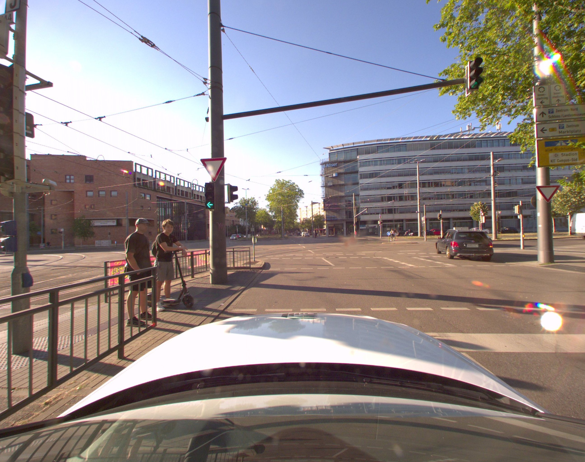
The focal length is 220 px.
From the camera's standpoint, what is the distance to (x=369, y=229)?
61.0 meters

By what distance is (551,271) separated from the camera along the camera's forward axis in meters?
7.90

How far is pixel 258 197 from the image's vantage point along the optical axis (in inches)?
906

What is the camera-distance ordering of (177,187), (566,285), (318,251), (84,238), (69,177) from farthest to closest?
(177,187) > (69,177) > (84,238) > (318,251) > (566,285)

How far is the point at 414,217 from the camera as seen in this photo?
57326mm

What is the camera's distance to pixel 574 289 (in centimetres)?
560

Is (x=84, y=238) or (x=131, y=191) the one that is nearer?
(x=84, y=238)

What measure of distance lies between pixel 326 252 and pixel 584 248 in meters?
16.8

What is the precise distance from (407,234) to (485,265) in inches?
1652

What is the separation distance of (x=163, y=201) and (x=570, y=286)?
7607 centimetres

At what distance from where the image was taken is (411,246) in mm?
19740

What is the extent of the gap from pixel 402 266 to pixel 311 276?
4642mm

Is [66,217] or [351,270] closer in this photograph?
[351,270]

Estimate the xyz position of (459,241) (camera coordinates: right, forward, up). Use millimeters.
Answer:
(8331, 11194, -586)

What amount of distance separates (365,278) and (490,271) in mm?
4952

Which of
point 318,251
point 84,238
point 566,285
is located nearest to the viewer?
point 566,285

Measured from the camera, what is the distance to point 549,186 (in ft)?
31.2

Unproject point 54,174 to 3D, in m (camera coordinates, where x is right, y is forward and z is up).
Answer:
(-55.81, 50.52, 12.51)

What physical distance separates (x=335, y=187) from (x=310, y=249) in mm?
45787

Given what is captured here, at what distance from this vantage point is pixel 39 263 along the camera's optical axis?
16.0m

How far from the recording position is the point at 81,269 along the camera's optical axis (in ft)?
38.9

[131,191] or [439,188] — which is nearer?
[131,191]

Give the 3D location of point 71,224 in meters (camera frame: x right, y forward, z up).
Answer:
(-53.68, 52.27, 1.27)
